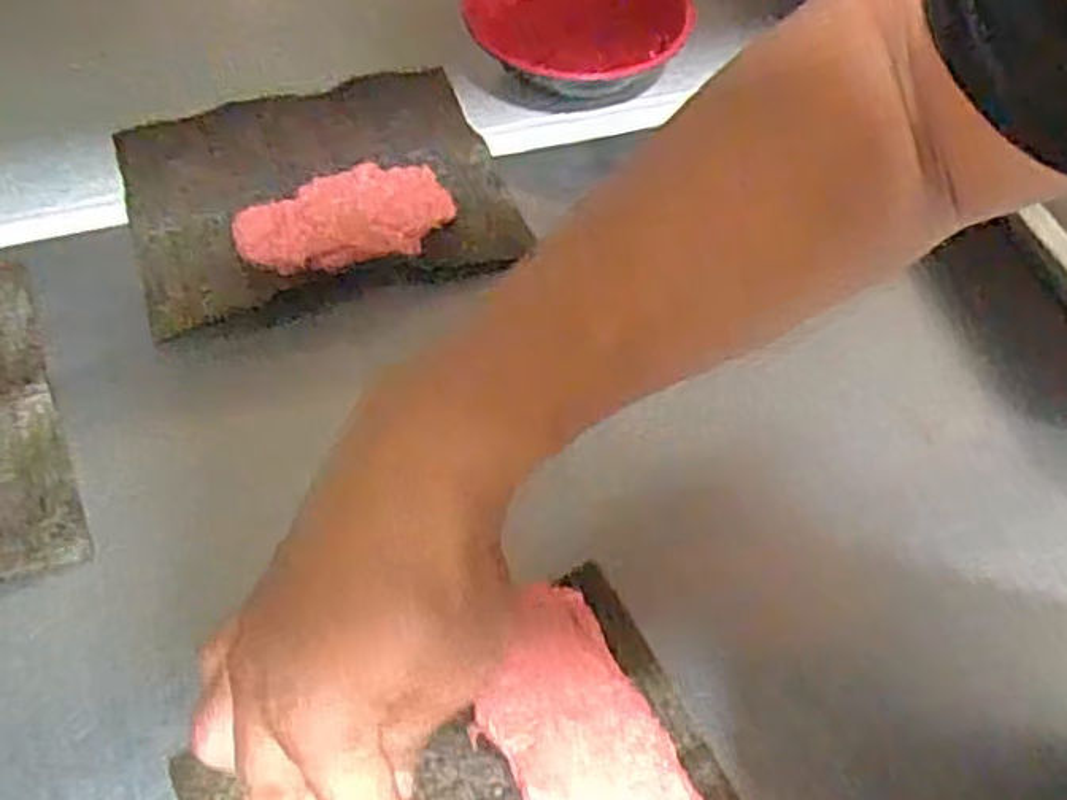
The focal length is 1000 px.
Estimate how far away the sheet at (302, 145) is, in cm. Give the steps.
Opposite edges: (131, 240), (492, 158)
Real span ≈ 20.3 cm
Span in the image = √((492 − 131)² + (240 − 158)²) = 370 px
Distance = focal length × real span / span in the image = 1000 × 20.3 / 370 = 54.9 cm
